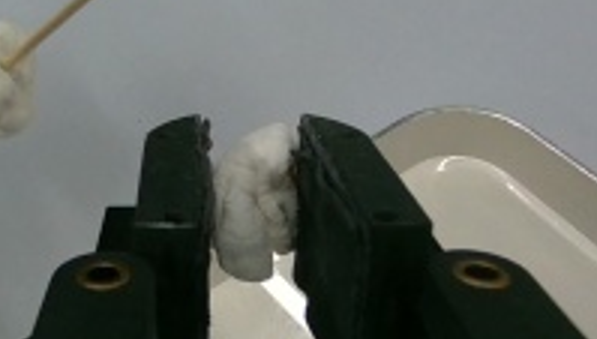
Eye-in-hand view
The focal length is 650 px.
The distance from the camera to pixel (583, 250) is 0.21 meters.
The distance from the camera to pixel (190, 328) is 0.08 meters.
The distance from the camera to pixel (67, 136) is 0.27 meters.
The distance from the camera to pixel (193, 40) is 0.30 meters.
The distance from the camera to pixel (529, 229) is 0.22 meters.
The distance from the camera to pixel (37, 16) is 0.33 meters.
